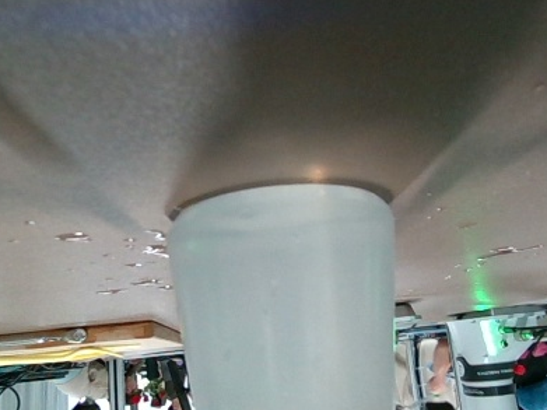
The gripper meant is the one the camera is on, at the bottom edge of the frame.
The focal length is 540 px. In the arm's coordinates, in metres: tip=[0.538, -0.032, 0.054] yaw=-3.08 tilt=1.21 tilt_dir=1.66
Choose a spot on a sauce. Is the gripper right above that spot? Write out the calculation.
Sauce: at (286, 364)
Where the gripper would land: (252, 216)
Offset right in the image ≈ 0.008 m
Offset up in the image ≈ 0.028 m (as if seen from straight overhead; perspective puts the point's pixel below the landing spot)
Image right, in the arm's axes = (cos(yaw), sin(yaw)) = (cos(-3.08), sin(-3.08)) = (-0.998, -0.062)
Image up, in the arm's axes = (-sin(yaw), cos(yaw)) = (0.062, -0.998)
Move = offset right * image right + offset up * image up = 0.008 * (-0.998, -0.062) + 0.028 * (0.062, -0.998) = (-0.006, -0.028) m
Target = tip + move = (0.538, -0.032) + (-0.006, -0.028) = (0.532, -0.060) m
Length of the move = sqrt((-0.006)^2 + (-0.028)^2) = 0.029 m
Lined up (within 0.02 m)? 0.029 >= 0.02, so no
